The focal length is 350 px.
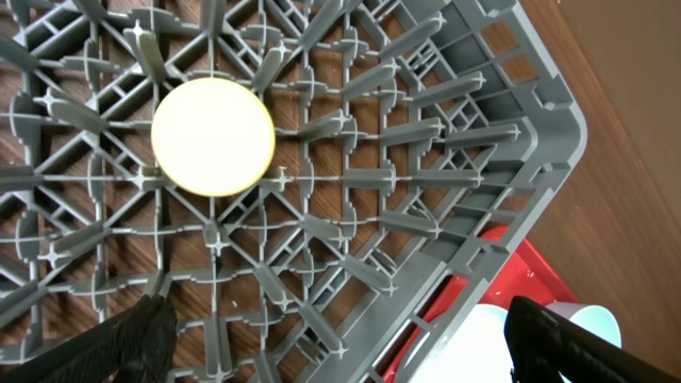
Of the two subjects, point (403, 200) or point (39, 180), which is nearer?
point (39, 180)

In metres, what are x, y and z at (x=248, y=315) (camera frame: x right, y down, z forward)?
(-0.078, 0.103, 0.289)

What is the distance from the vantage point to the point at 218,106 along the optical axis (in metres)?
0.163

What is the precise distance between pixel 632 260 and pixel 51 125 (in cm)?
68.3

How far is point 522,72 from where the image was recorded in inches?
14.93

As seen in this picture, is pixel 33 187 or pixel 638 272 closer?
pixel 33 187

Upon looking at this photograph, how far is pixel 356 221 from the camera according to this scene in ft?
0.992

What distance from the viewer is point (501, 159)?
1.126ft

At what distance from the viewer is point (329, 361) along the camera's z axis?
29.8 cm

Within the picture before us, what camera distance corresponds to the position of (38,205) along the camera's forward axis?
22.3 cm

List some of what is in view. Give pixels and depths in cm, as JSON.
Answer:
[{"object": "yellow cup", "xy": [214, 135], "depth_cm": 16.4}]

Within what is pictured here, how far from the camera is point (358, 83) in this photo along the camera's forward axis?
0.265m

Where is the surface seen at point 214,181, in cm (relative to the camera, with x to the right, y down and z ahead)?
(-6.1, -0.6, 16.6)

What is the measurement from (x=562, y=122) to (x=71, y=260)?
1.289ft

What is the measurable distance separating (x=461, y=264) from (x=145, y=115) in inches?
10.64

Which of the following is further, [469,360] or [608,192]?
[608,192]

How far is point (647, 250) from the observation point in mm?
504

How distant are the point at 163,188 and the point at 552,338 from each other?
0.849 feet
